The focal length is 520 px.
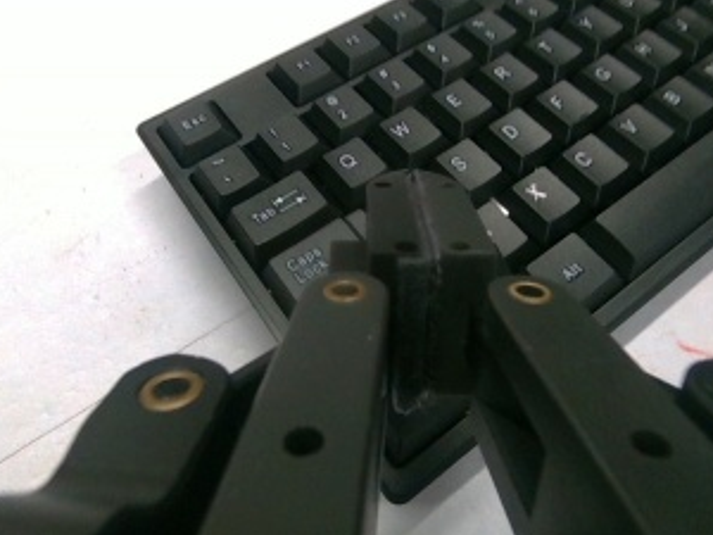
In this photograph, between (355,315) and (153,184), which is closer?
(355,315)

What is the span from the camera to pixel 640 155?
136 millimetres

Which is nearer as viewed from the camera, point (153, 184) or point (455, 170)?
point (455, 170)

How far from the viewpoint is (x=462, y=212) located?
0.294 ft

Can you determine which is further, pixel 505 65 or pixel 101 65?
pixel 101 65

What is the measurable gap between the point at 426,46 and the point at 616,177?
70 millimetres

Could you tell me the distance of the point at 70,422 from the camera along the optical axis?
12.9 centimetres

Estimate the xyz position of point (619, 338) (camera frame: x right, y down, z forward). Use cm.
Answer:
(6.7, 1.8, 13.0)

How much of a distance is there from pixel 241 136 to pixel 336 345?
4.04 inches

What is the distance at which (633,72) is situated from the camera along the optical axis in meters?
0.149

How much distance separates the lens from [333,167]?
0.137 meters

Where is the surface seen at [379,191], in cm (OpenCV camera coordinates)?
(0.4, -1.5, 10.0)

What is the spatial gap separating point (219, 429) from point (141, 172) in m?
0.131

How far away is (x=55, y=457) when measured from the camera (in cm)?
12.5

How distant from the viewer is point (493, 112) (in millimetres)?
147

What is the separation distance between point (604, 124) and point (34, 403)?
0.172m

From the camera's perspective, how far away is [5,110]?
0.187m

